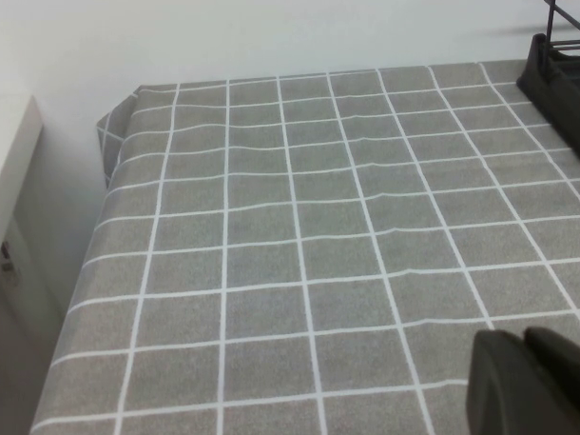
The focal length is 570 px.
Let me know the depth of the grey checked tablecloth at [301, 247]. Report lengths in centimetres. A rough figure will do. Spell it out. thirty-seven centimetres
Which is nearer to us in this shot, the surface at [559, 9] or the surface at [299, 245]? the surface at [299, 245]
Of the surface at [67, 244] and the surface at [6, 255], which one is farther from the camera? the surface at [67, 244]
